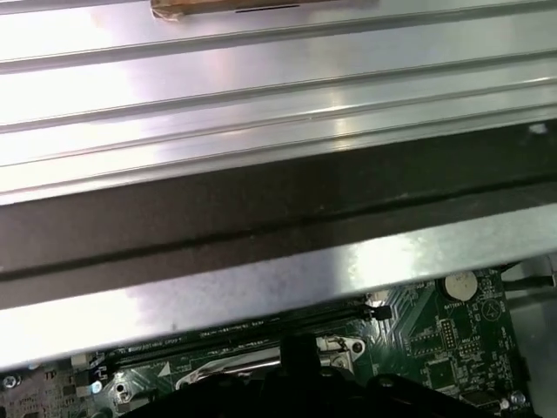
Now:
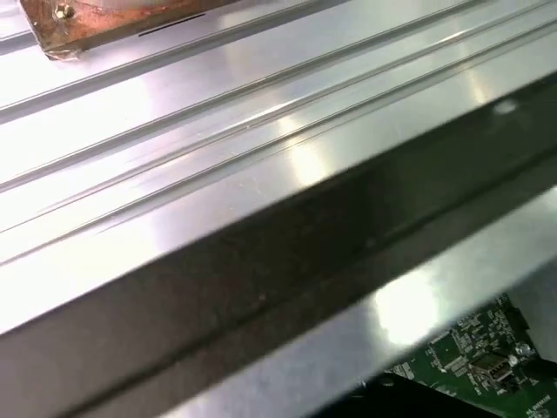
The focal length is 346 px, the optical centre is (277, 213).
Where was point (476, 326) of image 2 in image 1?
[477, 362]
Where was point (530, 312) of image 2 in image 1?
[536, 367]
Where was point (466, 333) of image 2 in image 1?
[465, 365]
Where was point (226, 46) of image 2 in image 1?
[311, 39]
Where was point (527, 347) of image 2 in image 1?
[523, 398]
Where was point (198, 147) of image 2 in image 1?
[262, 125]
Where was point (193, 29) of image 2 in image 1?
[286, 17]
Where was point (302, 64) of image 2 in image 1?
[377, 72]
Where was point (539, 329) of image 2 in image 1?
[539, 383]
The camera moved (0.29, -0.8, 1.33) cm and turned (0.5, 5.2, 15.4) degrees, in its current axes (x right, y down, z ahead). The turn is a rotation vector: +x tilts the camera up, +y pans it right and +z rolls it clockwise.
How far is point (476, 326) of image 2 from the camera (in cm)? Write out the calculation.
In image 1: (477, 362)
Lens distortion: small
With the camera's turn undone = (477, 362) rotated by (-0.5, -5.2, -15.4) degrees = (468, 306)
Disparity in y = 306 - 326 = -20 px
Pixels from centre = 306 - 213 = 93 px
Depth = (focal length * move down - pixels from centre * move ahead) / disparity = (346 * (-0.8) - 93 * 1.33) / (-20) = (-276.8 - 123.69) / (-20) = -400.49 / (-20) = 20.0 cm
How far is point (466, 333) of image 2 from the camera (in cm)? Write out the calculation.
In image 1: (465, 365)
Lens distortion: small
With the camera's turn undone = (465, 365) rotated by (-0.5, -5.2, -15.4) degrees = (459, 312)
Disparity in y = 312 - 333 = -21 px
Pixels from centre = 312 - 213 = 99 px
Depth = (focal length * move down - pixels from centre * move ahead) / disparity = (346 * (-0.8) - 99 * 1.33) / (-21) = (-276.8 - 131.67) / (-21) = -408.47 / (-21) = 19.5 cm
